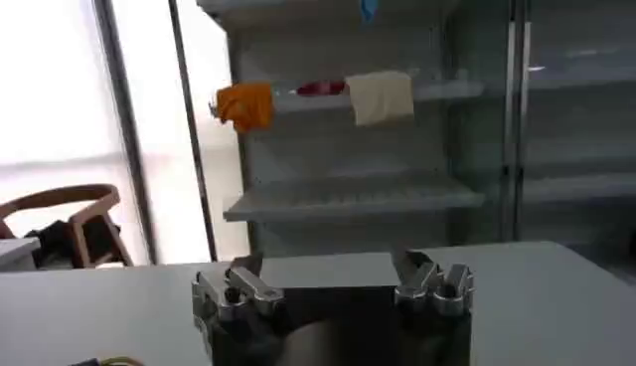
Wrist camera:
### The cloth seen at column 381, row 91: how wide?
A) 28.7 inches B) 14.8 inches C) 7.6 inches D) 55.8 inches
C

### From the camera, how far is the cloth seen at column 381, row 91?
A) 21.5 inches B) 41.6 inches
B

